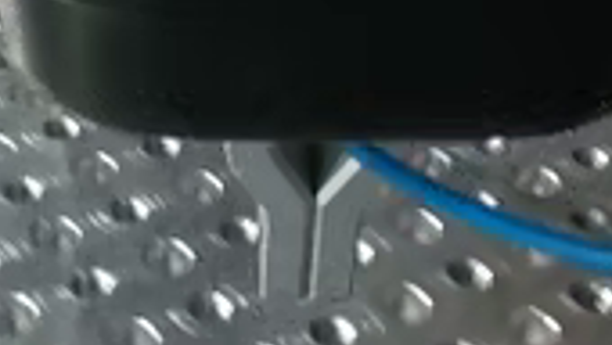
Taking 26 cm as the threshold, is the surface at (x=527, y=318) beyond it from the camera? (yes/no)
no
Estimate how far the surface at (x=55, y=238) lies from the surface at (x=509, y=289) in the physical scene. Answer in centimetres. No need to be exact. Answer in a sentence.
The distance separating the surface at (x=509, y=289) and the surface at (x=55, y=238) is roughly 8 cm.
Let me know the depth of the surface at (x=174, y=260). Answer in centimetres. No need to be exact. Answer in a sentence.
From where the picture was taken, the surface at (x=174, y=260) is about 18 cm away.
Work out how far the surface at (x=469, y=285) is from the camera's viewpoint. Answer in centimetres. No need to be exact. Answer in a sentence.
The surface at (x=469, y=285) appears at a camera distance of 18 cm.
